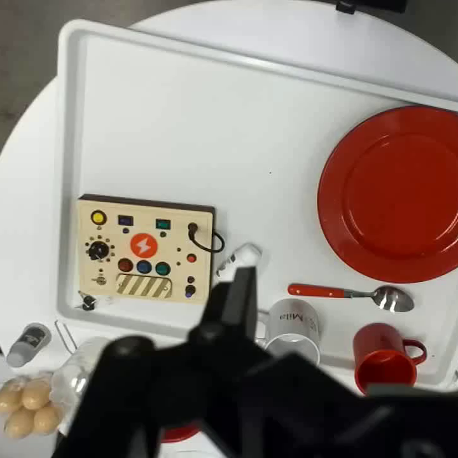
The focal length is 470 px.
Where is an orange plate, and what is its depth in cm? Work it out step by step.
Position in the image: (411, 194)
Opposite edges: (410, 106), (410, 283)
Size in the image = 283 − 106 = 177 px
Real size ≈ 25.6 cm
Distance = focal length × real size / size in the image = 470 × 25.6 / 177 = 68.0 cm
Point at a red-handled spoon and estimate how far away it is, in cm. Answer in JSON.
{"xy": [319, 291], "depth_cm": 72.4}
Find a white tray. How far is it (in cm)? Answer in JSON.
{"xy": [186, 140], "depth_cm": 65.2}
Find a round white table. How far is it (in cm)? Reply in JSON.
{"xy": [19, 222], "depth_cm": 70.5}
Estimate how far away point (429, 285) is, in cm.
72.5
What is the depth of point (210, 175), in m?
0.670
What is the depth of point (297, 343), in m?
0.721
